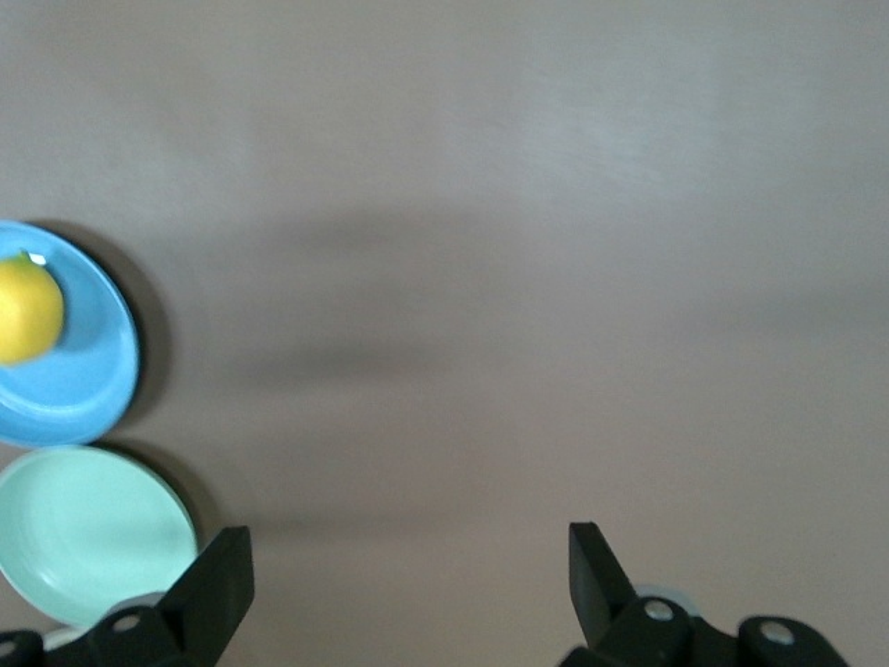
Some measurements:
> Compute the displacement from the fingertips to the lemon located at (x=25, y=307) in the end-effector frame.
30.3 centimetres to the left, then 5.3 centimetres up, then 24.5 centimetres forward
> Robot self-check: advance 50 centimetres in gripper direction; still short of the blue plate located at (x=85, y=377)?
no
> gripper has to go right for the blue plate located at (x=85, y=377)?
no
